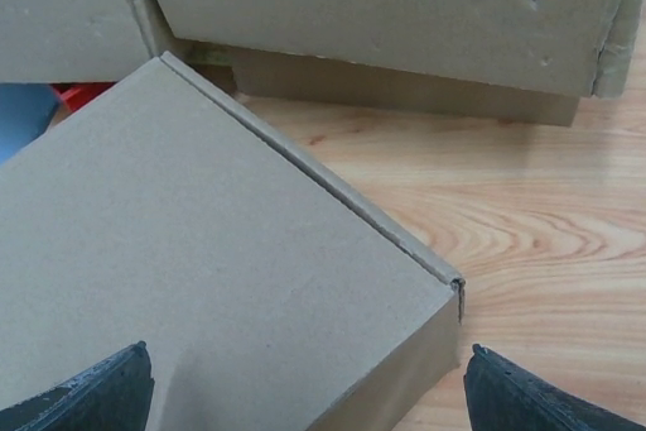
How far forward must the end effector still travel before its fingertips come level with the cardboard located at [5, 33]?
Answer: It's 0.183 meters.
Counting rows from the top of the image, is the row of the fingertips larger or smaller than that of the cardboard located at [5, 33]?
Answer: The row number is larger for the fingertips.
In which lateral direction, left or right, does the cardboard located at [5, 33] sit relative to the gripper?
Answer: Left, that's it.
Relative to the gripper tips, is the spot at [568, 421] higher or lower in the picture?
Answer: In the picture, the spot at [568, 421] appears lower than the gripper tips.
